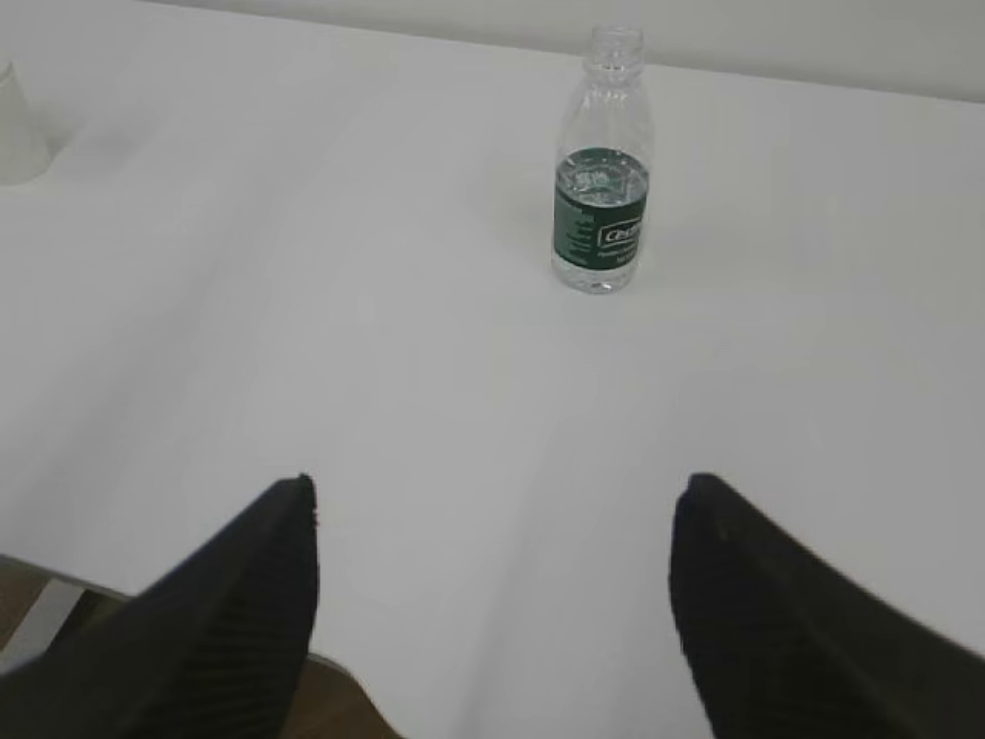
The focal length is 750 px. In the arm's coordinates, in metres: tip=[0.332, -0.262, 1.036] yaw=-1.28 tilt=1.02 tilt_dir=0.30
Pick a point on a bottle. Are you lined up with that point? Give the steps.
Bottle: at (601, 163)
Where the gripper would land if lowered straight down: (494, 733)
Gap right in the picture ≈ 0.068 m
Gap up in the picture ≈ 0.287 m
Picture right, in the arm's axes = (cos(yaw), sin(yaw)) = (cos(-1.28), sin(-1.28)) = (0.287, -0.958)
Picture up, in the arm's axes = (-sin(yaw), cos(yaw)) = (0.958, 0.287)
Move = gap right × picture right + gap up × picture up = 0.068 × (0.287, -0.958) + 0.287 × (0.958, 0.287) = (0.294, 0.017) m
Goal = tip + move = (0.332, -0.262) + (0.294, 0.017) = (0.626, -0.245) m
Distance to move = √(0.294² + 0.017²) = 0.294 m
Lined up (within 0.02 m)? 0.294 ≥ 0.02, so no
